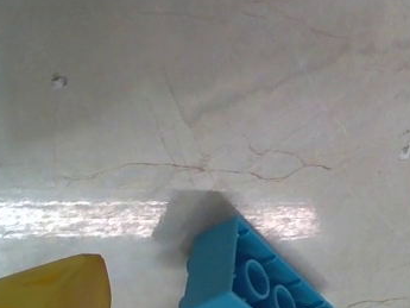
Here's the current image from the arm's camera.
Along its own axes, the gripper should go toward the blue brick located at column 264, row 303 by 0.0 inches to the left and 2.2 inches down.
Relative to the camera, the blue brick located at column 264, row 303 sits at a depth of 6.1 inches.
